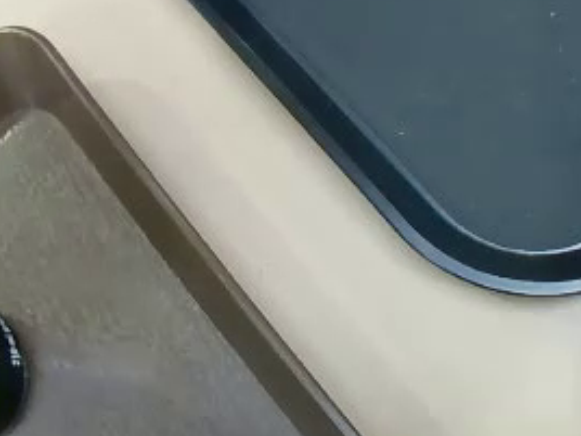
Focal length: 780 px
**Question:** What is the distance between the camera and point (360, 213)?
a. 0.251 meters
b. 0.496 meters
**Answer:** a.

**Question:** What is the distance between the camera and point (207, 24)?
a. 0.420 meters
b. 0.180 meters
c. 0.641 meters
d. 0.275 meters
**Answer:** d.

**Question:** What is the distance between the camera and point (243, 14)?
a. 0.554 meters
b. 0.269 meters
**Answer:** b.

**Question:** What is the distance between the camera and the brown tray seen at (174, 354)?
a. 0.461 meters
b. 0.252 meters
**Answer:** b.

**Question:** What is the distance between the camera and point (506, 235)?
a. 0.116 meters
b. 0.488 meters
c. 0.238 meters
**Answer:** c.

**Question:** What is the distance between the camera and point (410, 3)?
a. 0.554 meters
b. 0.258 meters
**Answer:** b.

